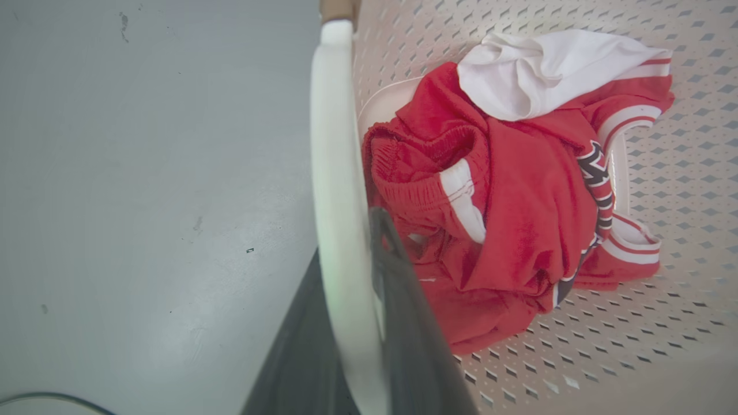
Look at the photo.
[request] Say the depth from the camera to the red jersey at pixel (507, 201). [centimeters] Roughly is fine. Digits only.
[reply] 20
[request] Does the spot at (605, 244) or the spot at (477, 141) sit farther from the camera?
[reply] spot at (605, 244)
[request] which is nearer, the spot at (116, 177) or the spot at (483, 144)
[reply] spot at (483, 144)
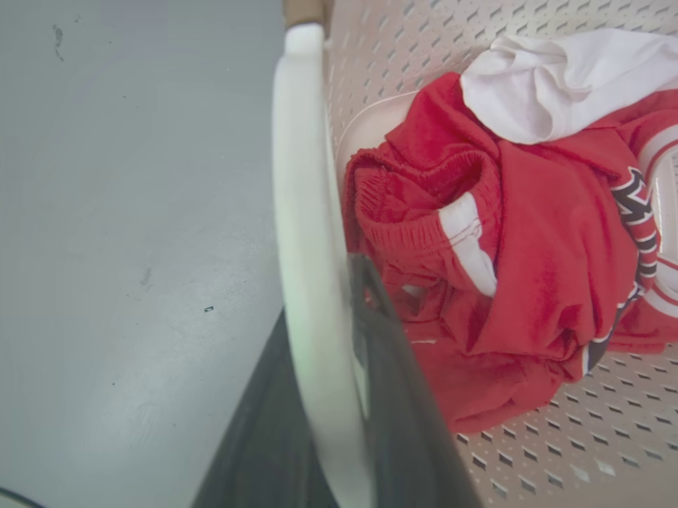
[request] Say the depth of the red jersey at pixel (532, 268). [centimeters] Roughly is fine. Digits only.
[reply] 20
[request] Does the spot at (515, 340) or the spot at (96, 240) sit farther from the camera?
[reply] spot at (96, 240)
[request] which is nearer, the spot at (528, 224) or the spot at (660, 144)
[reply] spot at (528, 224)
